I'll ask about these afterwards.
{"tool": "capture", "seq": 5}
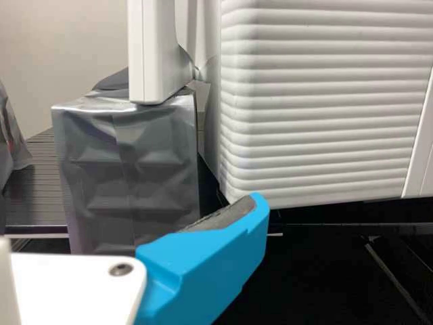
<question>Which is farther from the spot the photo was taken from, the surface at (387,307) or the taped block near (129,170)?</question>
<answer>The surface at (387,307).</answer>
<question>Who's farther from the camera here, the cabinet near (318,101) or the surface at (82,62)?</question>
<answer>The surface at (82,62).</answer>
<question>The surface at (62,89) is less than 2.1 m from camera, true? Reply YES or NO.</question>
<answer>YES.</answer>
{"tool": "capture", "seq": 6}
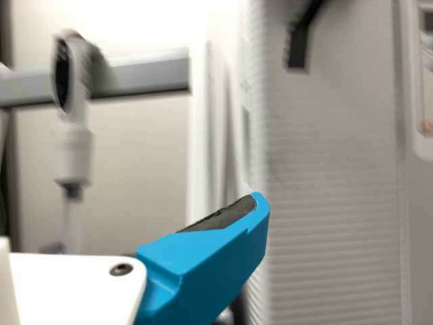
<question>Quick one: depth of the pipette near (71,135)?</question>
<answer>0.297 m.</answer>
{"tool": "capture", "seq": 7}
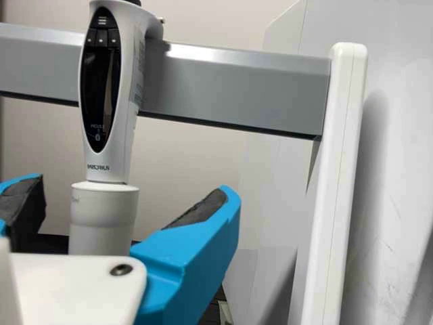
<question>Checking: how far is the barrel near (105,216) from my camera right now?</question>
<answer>0.164 m.</answer>
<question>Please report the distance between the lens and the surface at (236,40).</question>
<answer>0.734 m.</answer>
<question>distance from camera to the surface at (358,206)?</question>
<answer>0.208 m.</answer>
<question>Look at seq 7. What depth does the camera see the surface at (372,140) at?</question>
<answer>0.203 m.</answer>
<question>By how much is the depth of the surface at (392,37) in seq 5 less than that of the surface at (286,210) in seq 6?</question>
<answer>0.072 m.</answer>
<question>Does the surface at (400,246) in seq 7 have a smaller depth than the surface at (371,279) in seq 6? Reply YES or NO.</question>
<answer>YES.</answer>
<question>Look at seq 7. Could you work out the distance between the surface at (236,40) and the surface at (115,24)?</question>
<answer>0.620 m.</answer>
